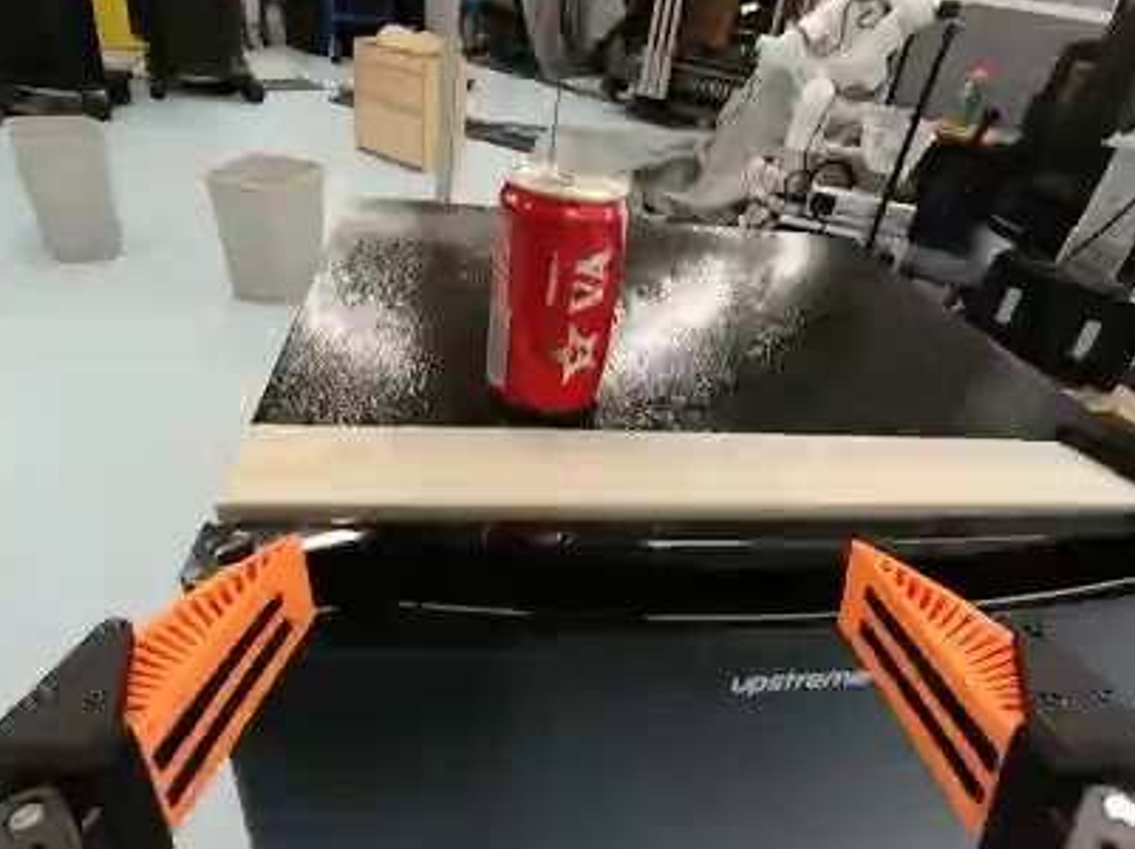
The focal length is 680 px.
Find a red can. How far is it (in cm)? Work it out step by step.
Pixel: (559, 287)
Edges: (544, 415), (566, 173)
Size in pixels = √((566 - 544)² + (415 - 173)²) = 243 px
Actual size ≈ 11.2 cm
Distance from the camera = focal length × actual size / size in pixels = 680 × 11.2 / 243 = 31.3 cm
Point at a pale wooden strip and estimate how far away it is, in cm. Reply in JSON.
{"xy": [700, 471], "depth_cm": 30.5}
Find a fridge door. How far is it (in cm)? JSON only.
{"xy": [559, 824], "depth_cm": 32.2}
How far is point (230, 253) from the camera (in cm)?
199.5
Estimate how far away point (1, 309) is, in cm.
181.8
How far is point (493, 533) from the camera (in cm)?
26.8
